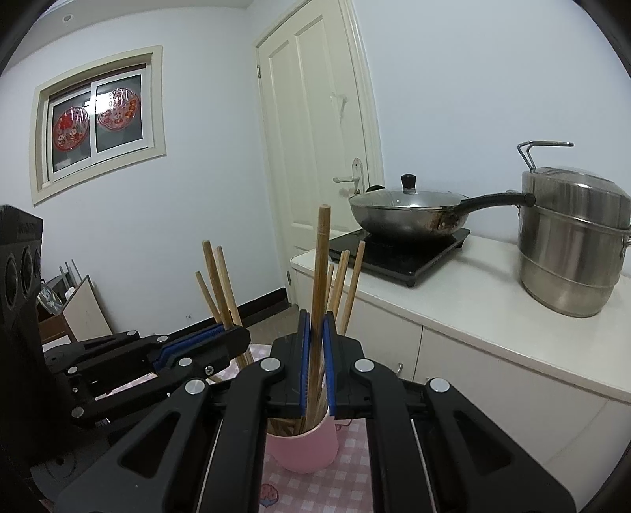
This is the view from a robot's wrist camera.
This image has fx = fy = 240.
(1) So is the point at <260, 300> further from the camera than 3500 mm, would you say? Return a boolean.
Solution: False
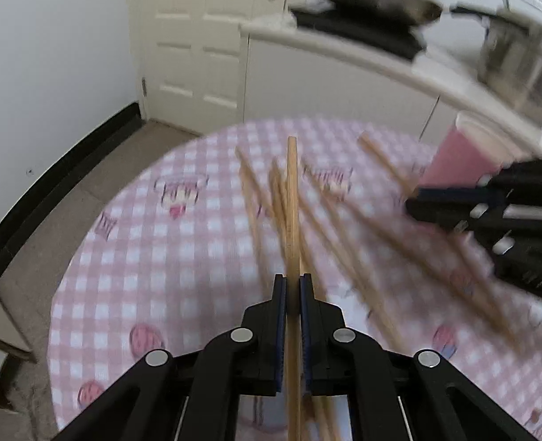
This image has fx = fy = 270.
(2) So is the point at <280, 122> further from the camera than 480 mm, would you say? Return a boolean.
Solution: False
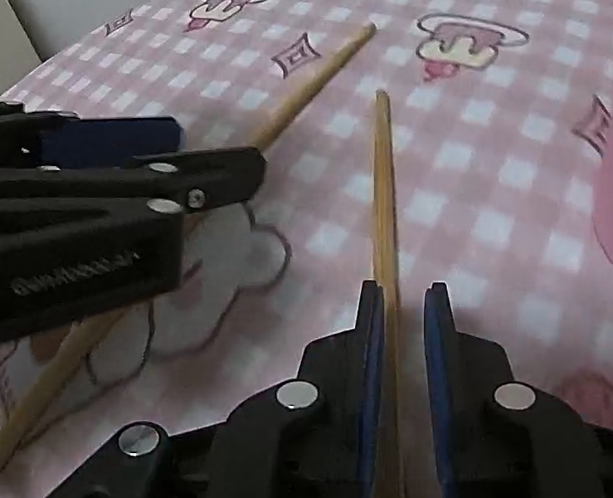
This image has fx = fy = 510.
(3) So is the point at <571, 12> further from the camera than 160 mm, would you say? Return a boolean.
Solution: True
